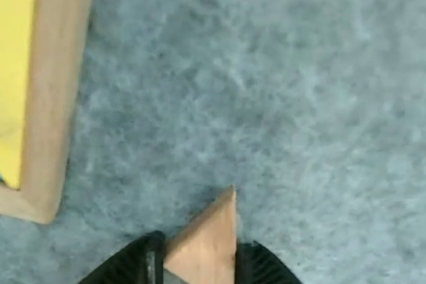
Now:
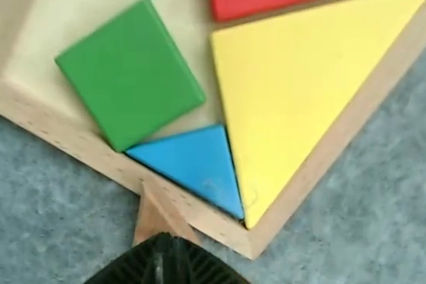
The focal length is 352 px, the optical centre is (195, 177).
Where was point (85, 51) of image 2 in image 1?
out of view
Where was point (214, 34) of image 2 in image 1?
out of view
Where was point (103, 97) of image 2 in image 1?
out of view
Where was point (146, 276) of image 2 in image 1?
on the gripper
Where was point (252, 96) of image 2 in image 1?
out of view
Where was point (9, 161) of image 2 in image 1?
out of view
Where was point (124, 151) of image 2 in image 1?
out of view
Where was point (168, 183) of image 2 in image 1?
out of view
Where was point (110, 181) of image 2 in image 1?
out of view
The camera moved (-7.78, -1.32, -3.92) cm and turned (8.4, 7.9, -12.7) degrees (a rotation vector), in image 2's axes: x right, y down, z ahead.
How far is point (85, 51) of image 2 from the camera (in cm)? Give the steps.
In image 1: out of view, so can't triangulate
Depth by eye ≈ 10.8 cm
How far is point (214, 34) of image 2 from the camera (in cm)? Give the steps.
In image 1: out of view, so can't triangulate
Depth by eye ≈ 10.7 cm
